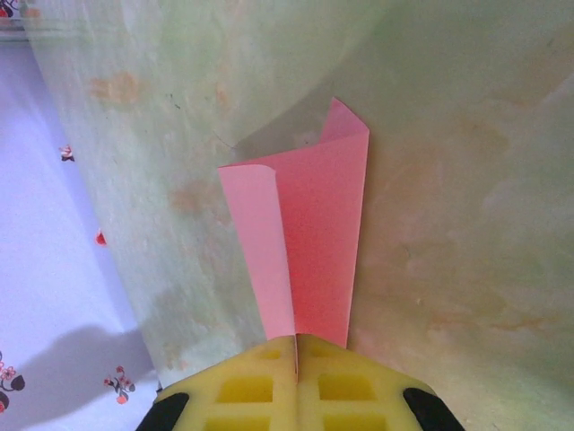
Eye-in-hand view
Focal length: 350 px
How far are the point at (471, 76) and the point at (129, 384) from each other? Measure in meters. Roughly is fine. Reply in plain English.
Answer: Best guess: 0.78 m.
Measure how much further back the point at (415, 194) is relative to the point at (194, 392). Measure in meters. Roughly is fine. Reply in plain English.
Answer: That's about 0.02 m.
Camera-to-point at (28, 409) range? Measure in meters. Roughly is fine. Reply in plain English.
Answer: I'd estimate 0.58 m.
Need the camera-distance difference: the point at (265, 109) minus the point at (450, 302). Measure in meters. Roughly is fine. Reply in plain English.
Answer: It's 0.04 m farther away.
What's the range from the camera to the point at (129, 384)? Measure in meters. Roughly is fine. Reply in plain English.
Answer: It's about 0.67 m away.
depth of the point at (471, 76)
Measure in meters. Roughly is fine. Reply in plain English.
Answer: About 0.07 m from the camera.
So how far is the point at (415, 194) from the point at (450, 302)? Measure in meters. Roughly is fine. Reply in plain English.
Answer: approx 0.03 m
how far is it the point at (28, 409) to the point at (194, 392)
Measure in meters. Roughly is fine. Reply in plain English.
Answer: Just about 0.73 m.
